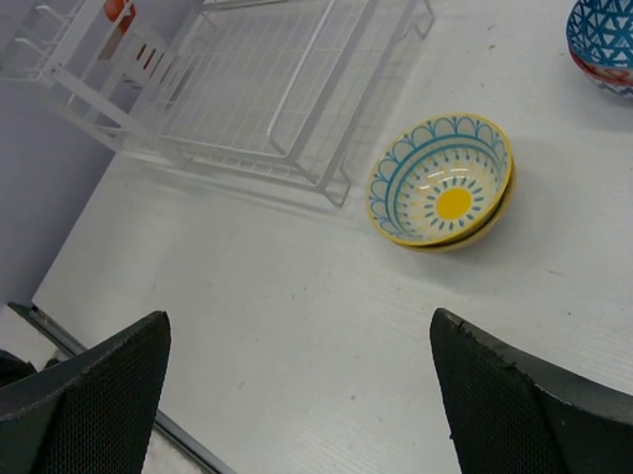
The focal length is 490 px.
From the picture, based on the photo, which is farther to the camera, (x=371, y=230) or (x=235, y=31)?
(x=235, y=31)

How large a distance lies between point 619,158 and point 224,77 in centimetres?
53.9

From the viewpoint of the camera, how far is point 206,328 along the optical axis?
543 millimetres

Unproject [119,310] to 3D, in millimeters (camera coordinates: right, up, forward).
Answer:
(-260, -98, 635)

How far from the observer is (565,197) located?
0.401 meters

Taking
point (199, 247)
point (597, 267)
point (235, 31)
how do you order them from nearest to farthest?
1. point (597, 267)
2. point (199, 247)
3. point (235, 31)

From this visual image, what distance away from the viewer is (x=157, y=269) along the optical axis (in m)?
0.629

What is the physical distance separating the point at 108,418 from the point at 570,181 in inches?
15.94

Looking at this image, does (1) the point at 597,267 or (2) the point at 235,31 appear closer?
(1) the point at 597,267

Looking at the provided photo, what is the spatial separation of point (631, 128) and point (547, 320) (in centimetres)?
17.3

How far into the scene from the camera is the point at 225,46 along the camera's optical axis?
76.4 cm

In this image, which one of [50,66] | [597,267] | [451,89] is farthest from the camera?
[451,89]

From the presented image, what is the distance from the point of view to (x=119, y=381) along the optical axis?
106mm

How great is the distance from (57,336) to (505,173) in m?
0.622

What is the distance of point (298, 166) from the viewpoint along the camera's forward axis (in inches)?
17.75

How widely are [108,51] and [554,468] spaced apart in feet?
2.531

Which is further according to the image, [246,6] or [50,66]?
[246,6]

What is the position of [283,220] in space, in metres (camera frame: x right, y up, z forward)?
(-0.037, 0.019, 0.551)

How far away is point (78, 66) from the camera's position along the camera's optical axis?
2.541ft

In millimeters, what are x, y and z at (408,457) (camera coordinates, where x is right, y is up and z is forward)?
(72, -173, 379)

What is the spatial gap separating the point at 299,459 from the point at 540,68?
42.1 cm

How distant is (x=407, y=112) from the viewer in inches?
20.63

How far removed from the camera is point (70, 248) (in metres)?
0.764
